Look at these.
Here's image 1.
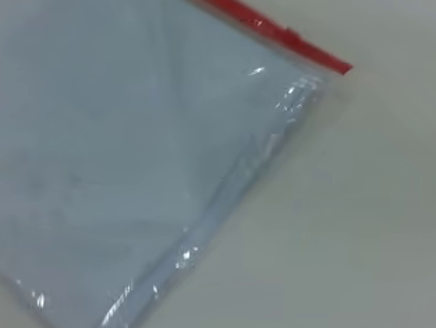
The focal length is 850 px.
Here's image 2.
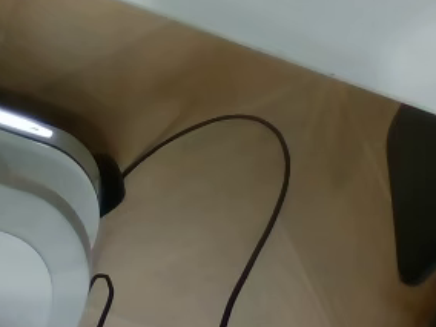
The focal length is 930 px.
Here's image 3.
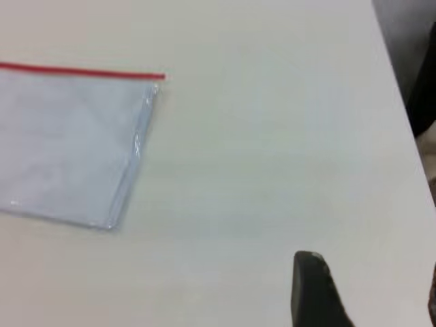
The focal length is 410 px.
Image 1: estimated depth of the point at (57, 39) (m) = 0.57
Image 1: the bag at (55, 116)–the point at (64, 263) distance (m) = 0.10
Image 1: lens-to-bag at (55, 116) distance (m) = 0.55
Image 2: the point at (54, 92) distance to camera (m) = 1.06
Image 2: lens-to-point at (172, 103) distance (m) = 1.08
